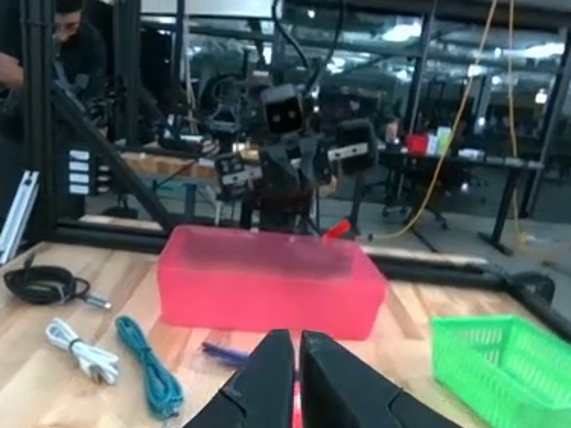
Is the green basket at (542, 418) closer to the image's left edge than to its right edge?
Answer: no
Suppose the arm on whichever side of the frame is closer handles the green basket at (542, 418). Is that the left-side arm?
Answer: no
